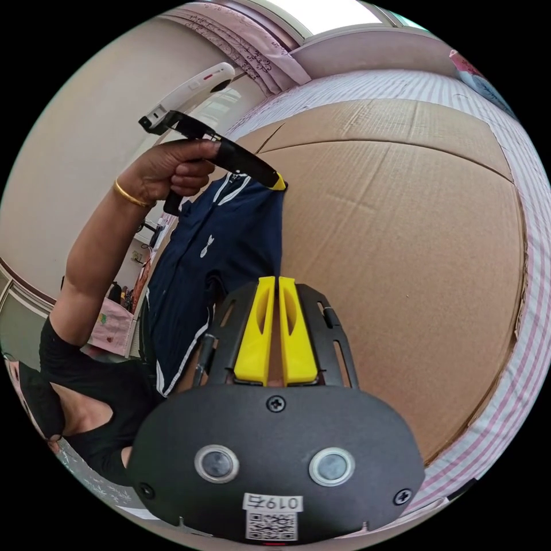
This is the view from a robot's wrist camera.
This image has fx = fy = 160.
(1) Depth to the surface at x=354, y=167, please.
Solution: About 12.2 inches
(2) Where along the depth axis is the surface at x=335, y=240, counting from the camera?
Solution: About 11.0 inches
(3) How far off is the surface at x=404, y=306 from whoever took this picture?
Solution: About 7.1 inches
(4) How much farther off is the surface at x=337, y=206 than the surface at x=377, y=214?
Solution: About 2.2 inches
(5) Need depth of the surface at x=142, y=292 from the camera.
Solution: About 67.7 inches
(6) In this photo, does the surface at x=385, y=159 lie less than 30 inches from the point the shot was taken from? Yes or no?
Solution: Yes
